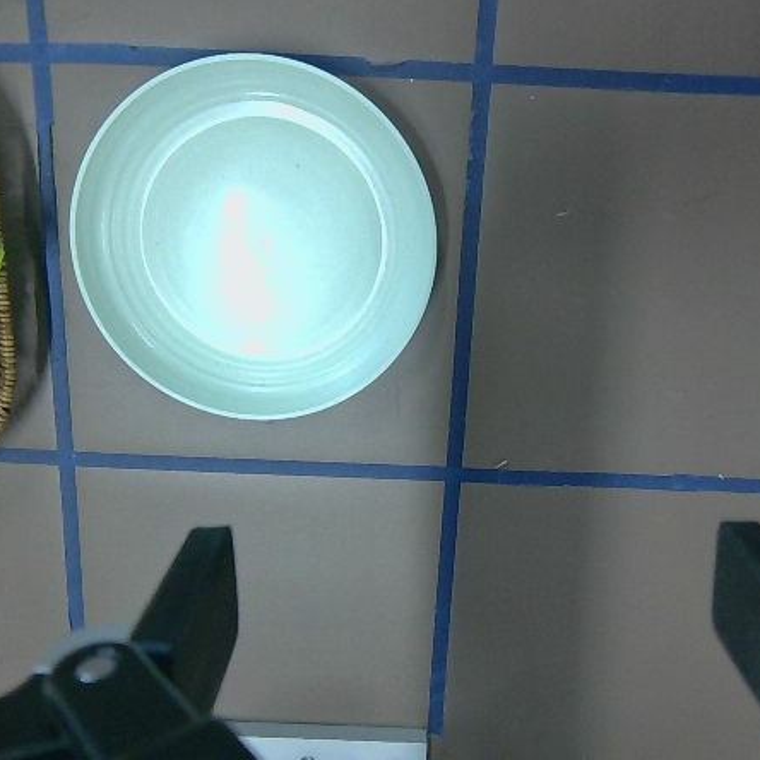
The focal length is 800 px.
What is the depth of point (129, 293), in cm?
44.9
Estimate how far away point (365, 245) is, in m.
0.450
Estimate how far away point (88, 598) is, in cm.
51.6
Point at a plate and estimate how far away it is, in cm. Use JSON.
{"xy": [255, 228], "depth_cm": 44.8}
